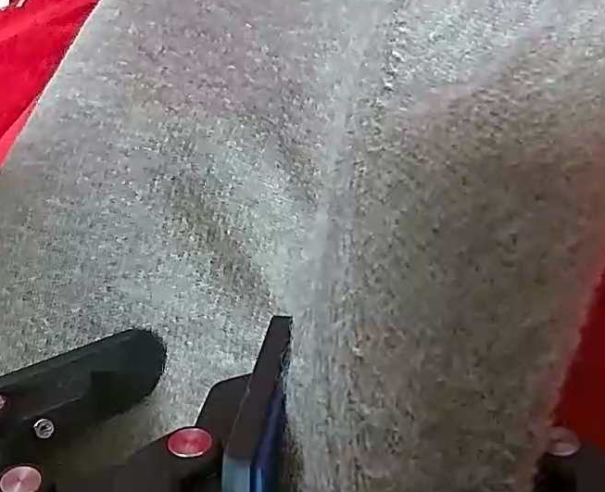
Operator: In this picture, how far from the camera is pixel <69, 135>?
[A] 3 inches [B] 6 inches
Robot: [B]
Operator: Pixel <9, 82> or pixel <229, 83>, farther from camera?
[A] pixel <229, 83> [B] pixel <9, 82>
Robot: [B]
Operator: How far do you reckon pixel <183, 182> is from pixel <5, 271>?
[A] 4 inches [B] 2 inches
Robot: [B]
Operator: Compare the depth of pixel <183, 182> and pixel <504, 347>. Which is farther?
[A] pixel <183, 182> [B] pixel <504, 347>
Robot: [A]
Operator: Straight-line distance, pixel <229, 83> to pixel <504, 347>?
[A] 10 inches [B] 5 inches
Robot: [B]
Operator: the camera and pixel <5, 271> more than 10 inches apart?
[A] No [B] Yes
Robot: [A]
